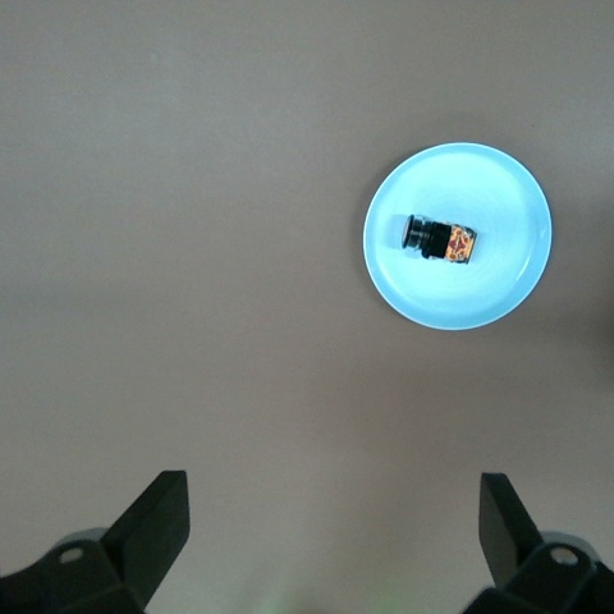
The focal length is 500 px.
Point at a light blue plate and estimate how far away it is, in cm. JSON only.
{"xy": [467, 184], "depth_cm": 49.0}
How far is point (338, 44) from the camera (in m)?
0.462
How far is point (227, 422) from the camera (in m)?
0.576
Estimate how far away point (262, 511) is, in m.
0.609
